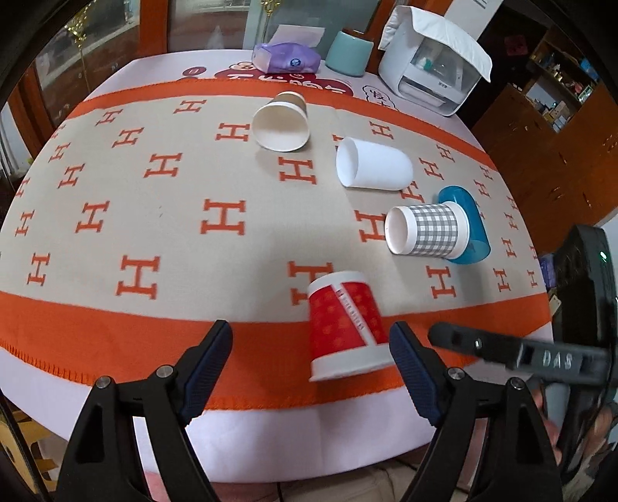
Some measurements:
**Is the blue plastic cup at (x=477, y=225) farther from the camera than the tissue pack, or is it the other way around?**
The tissue pack

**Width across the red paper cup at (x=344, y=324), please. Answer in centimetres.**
5.5 centimeters

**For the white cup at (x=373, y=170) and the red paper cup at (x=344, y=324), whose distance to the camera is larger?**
The white cup

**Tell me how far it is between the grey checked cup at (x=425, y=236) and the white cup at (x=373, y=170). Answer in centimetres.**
9.8 centimeters

